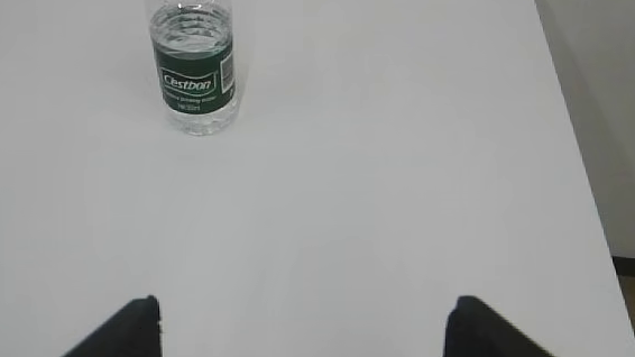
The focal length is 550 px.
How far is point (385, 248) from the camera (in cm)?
40.2
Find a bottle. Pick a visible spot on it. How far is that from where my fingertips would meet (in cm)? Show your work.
Where the fingertips would meet: pixel (300, 316), depth ≈ 12.1 cm
Bottle: pixel (193, 46), depth ≈ 38.7 cm
Forward = object depth − fingertip depth = 38.7 − 12.1 = 26.6 cm
Right of the fingertips ≈ -7.7 cm
Down from the fingertips ≈ -13.3 cm
Straight-line distance = √(forward² + right² + down²) = √(26.6² + (-7.7)² + (-13.3)²) = 30.7 cm
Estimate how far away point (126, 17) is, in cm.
54.2
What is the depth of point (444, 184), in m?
0.441
